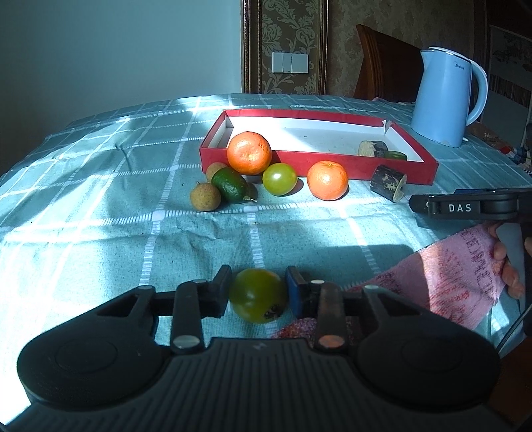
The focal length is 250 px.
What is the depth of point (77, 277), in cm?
16.0
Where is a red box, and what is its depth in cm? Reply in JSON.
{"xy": [302, 138], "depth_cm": 38.9}
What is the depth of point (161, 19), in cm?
66.3
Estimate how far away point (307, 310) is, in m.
0.10
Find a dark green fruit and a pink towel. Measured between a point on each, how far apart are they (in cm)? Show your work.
Dark green fruit: at (231, 185), depth ≈ 23.4 cm
Pink towel: at (459, 296), depth ≈ 13.6 cm
Difference in the image plane ≈ 20.1 cm
Depth difference = 23.4 - 13.6 = 9.8 cm
Straight-line distance = sqrt(difference in the image plane^2 + depth difference^2) = sqrt(20.1^2 + 9.8^2) = 22.4 cm
